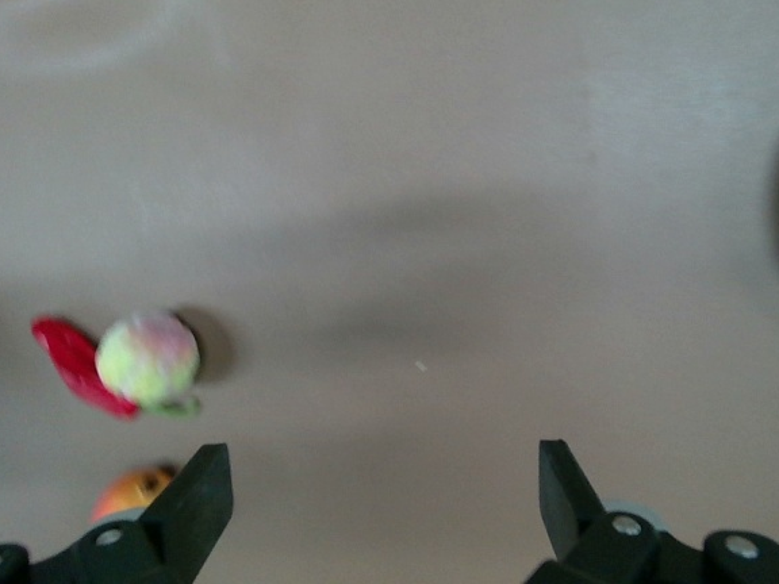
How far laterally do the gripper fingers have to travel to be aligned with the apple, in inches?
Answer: left: 9
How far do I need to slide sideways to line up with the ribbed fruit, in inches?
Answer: left: 8
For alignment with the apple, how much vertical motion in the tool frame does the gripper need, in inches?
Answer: down: 7
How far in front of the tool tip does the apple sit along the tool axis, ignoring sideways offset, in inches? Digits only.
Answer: 11
